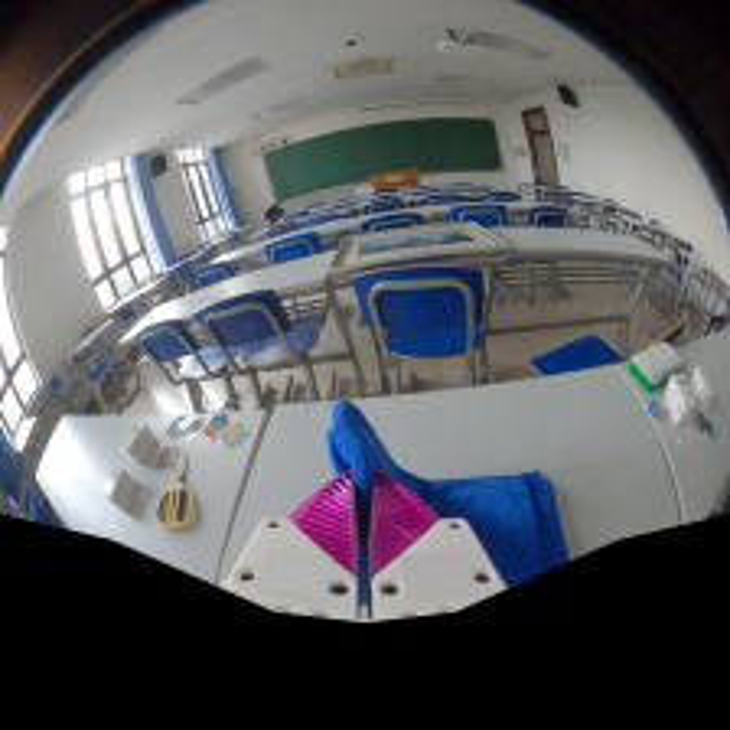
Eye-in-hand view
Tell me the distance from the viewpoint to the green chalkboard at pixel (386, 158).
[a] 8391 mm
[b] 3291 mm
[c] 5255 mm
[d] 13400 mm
c
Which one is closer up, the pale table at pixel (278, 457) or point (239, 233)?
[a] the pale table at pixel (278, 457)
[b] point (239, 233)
a
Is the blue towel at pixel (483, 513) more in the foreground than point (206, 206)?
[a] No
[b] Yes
b
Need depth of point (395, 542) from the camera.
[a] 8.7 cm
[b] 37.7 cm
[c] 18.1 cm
a
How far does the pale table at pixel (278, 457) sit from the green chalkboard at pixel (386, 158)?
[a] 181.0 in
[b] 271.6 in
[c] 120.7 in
b
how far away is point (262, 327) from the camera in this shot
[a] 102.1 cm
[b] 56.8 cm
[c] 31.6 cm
a
